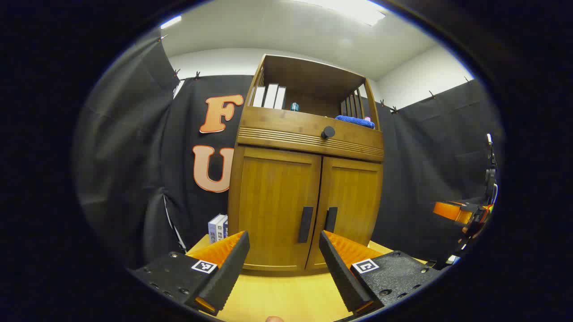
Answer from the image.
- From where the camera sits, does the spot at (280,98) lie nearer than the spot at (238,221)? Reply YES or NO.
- NO.
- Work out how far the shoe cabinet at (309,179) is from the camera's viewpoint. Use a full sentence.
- From the viewpoint of this photo, the shoe cabinet at (309,179) is 44.2cm away.
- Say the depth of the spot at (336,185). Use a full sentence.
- In camera coordinates, the spot at (336,185) has a depth of 45.6cm.
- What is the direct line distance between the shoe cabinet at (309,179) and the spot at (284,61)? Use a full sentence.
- In the real scene, the shoe cabinet at (309,179) and the spot at (284,61) are separated by 68.9cm, point to point.
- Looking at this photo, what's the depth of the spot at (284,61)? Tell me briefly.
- The spot at (284,61) appears at a camera distance of 57.3cm.
